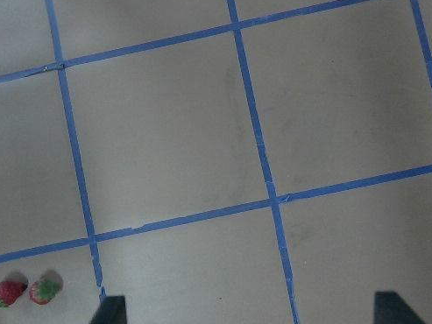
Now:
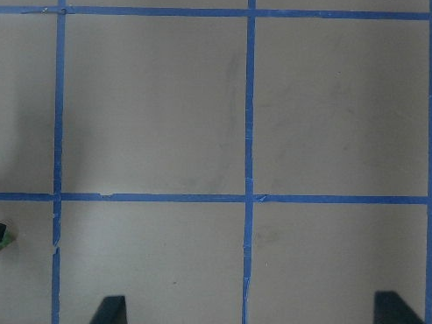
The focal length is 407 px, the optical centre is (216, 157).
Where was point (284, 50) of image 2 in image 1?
[274, 53]
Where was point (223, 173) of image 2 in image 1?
[244, 183]
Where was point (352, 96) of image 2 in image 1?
[350, 81]
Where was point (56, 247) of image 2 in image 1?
[101, 287]
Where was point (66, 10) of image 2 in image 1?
[64, 65]
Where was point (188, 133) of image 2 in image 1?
[202, 152]
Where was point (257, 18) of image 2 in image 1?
[242, 30]
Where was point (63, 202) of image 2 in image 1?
[99, 243]
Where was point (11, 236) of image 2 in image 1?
[57, 286]
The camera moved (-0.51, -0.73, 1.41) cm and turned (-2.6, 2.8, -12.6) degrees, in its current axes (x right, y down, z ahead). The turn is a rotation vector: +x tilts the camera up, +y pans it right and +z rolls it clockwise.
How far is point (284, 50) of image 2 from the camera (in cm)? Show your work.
Match in image 1: (274, 53)
Lens distortion: small
Corrected for the turn = (274, 53) rotated by (2.6, -2.8, 12.6) degrees = (278, 47)
Disparity in x = 278 - 284 = -6 px, too small to triangulate
Depth ≈ 52.1 cm
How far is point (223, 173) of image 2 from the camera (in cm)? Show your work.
Match in image 1: (244, 183)
Lens distortion: small
Corrected for the turn = (244, 183) rotated by (2.6, -2.8, 12.6) degrees = (220, 168)
Disparity in y = 168 - 173 = -5 px, too small to triangulate
Depth ≈ 52.1 cm
